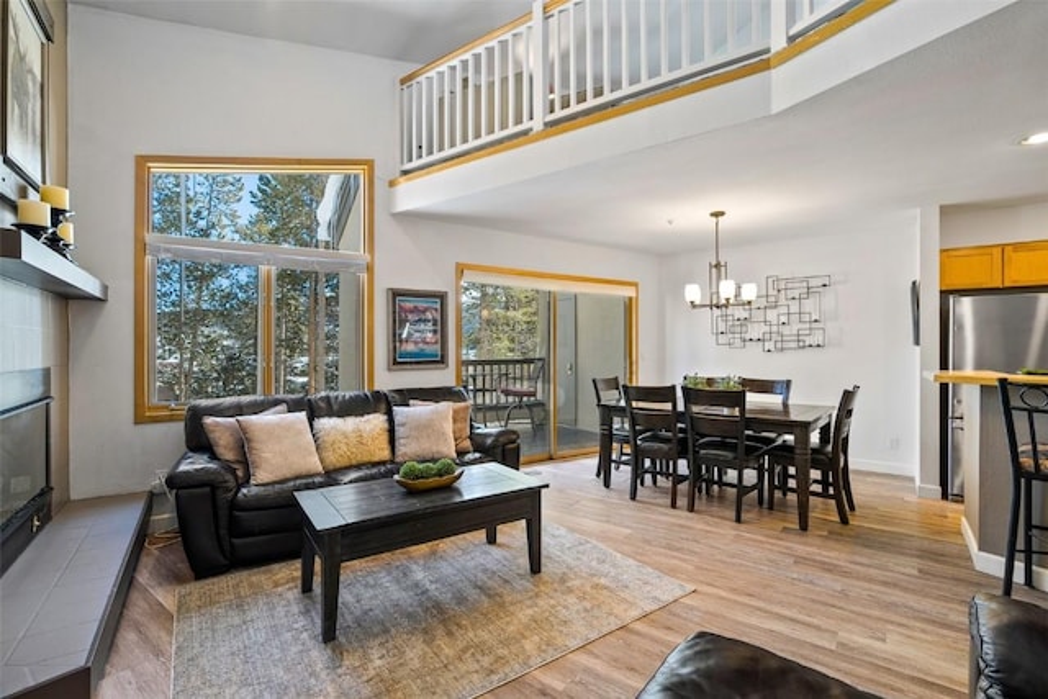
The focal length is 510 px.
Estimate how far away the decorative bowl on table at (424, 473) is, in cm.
268.0
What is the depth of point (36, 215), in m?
2.43
